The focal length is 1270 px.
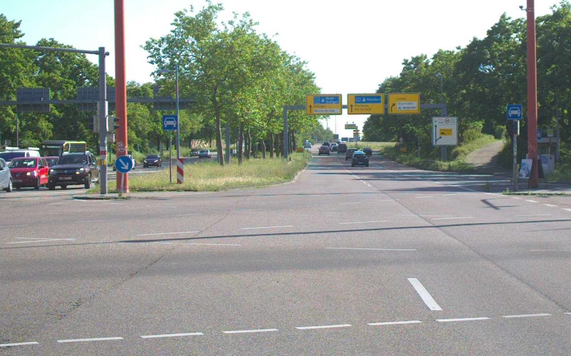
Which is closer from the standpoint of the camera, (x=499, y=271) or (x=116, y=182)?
(x=499, y=271)

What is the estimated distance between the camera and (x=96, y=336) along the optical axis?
36.0 feet

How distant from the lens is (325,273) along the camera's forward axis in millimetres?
16243

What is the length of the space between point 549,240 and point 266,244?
501cm

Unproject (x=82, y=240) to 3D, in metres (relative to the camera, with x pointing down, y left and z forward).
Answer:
(1.07, 3.51, 22.00)

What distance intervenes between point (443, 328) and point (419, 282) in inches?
155

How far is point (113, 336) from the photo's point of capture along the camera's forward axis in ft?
35.9

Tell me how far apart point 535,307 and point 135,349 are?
4.48m

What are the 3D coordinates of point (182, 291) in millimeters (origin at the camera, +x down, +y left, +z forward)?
(1249, 1142, 14131)

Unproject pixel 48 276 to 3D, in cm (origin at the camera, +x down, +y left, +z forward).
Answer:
(122, 294, 1586)

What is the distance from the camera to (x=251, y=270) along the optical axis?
16667mm

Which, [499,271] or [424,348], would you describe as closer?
[424,348]

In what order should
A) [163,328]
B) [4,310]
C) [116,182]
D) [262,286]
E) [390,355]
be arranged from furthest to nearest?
1. [116,182]
2. [262,286]
3. [4,310]
4. [163,328]
5. [390,355]

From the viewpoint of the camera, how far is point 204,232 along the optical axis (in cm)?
2439

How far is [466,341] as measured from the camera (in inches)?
420

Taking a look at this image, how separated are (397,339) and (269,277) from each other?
4.89 metres

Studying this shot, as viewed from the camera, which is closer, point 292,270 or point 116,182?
point 292,270

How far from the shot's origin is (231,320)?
1191 centimetres

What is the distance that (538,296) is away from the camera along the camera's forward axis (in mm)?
13790

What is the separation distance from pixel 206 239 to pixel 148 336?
11.4 meters

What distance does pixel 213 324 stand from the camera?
462 inches

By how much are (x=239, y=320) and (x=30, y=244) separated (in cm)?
986

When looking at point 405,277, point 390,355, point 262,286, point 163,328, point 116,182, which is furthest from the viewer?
point 116,182
